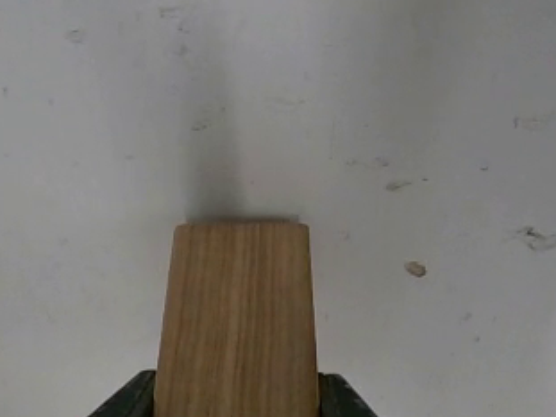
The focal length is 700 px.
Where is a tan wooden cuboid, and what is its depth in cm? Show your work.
Position in the image: (235, 339)
Edges: (156, 376), (317, 376)
Apparent span = 317 - 156 = 161 px
Actual span ≈ 2.9 cm
Depth = focal length × actual span / apparent span = 700 × 2.9 / 161 = 12.6 cm
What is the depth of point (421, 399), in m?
0.199
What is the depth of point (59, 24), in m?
0.129
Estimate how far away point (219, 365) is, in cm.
12.7
